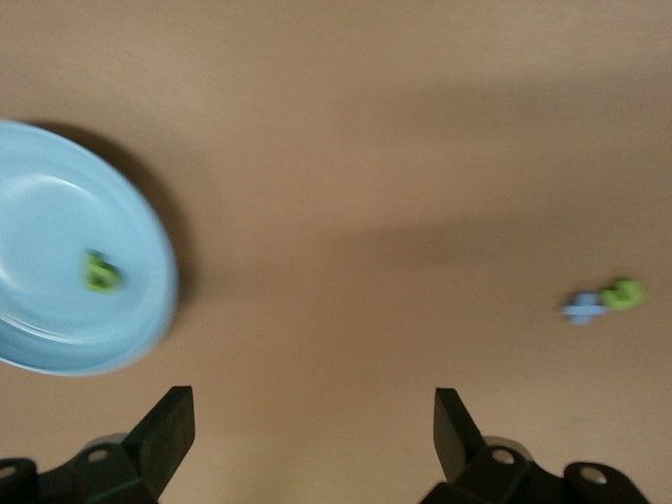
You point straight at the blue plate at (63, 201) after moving 7.7 inches to the left and 3.6 inches up.
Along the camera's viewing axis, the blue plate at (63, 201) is 11.8 inches out.
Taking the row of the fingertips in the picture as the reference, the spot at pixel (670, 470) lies below it.
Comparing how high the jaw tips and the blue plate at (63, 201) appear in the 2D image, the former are lower.
